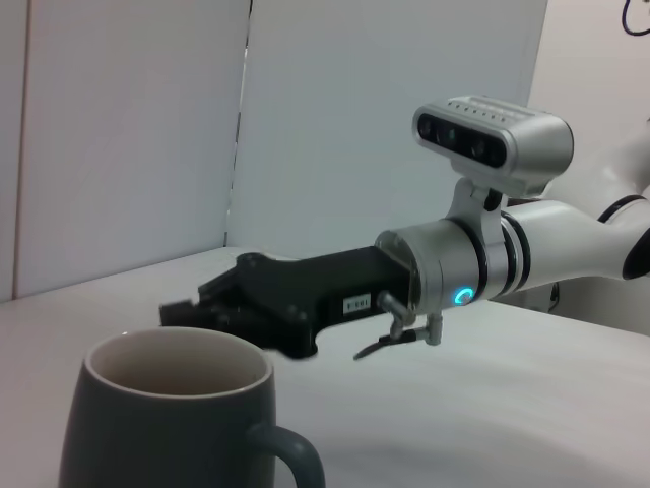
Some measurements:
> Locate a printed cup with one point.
I can't spot any printed cup.
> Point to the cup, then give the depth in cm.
<171, 427>, 23.6cm
